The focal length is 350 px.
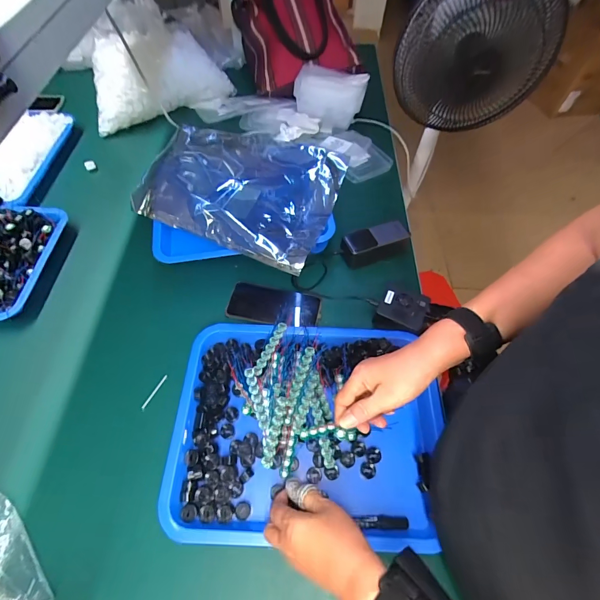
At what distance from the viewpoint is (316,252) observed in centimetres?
67.4

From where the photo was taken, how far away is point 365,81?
2.631 feet

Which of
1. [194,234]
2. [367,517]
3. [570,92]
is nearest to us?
[367,517]

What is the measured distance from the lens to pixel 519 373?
0.23 metres

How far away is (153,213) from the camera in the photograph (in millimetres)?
635

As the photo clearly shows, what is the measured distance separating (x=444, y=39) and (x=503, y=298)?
54.1 cm

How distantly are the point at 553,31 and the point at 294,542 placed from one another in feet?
3.09

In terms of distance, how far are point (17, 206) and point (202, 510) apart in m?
0.67

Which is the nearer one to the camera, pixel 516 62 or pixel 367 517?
pixel 367 517

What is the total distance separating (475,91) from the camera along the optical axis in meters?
0.69

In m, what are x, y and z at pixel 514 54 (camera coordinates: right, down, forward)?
(0.399, -0.457, 0.646)

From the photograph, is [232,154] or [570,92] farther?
[570,92]

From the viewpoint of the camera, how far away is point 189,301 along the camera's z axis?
72.6 centimetres

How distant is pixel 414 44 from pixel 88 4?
28.17 inches

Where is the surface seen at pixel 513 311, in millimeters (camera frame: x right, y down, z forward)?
(220, 12, 358)

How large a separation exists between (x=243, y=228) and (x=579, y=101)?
2.44 meters

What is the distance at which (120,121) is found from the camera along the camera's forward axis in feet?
2.68

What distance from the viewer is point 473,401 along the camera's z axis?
299 millimetres

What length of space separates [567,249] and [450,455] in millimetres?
237

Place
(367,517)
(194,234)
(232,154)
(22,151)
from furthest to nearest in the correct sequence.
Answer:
(22,151)
(232,154)
(194,234)
(367,517)

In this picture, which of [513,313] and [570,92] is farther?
[570,92]

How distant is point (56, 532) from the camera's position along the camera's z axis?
1.663ft

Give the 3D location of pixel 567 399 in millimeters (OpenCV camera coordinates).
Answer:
(154, 57, 199)
